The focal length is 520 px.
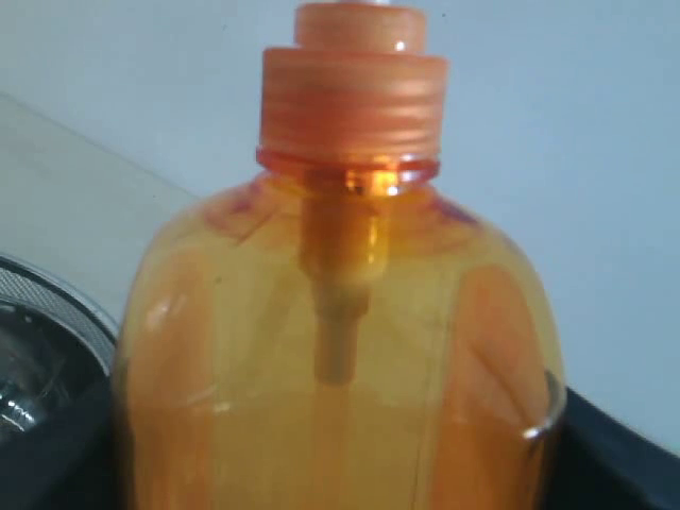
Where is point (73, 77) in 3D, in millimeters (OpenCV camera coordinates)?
(-268, -158, 535)

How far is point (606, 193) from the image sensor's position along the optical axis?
0.434 metres

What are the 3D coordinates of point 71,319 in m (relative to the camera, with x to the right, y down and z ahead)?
(-0.121, 0.039, 0.240)

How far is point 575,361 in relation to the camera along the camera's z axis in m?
0.499

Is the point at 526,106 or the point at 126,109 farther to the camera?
the point at 126,109

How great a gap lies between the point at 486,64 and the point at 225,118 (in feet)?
0.796

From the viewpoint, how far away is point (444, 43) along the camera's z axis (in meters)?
0.426

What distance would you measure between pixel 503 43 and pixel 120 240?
1.140ft

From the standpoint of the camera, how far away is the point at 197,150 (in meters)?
0.527

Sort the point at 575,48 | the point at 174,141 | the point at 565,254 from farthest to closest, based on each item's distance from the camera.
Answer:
the point at 174,141 > the point at 565,254 > the point at 575,48

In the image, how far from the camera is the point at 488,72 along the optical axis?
42.5 centimetres

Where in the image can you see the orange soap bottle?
[341,319]

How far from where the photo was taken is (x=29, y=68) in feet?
1.790

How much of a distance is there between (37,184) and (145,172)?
0.110 metres

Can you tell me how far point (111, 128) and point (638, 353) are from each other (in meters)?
0.555

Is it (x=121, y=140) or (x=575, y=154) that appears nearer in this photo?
(x=575, y=154)

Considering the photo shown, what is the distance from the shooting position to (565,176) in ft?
1.437

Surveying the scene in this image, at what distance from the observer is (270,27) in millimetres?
462
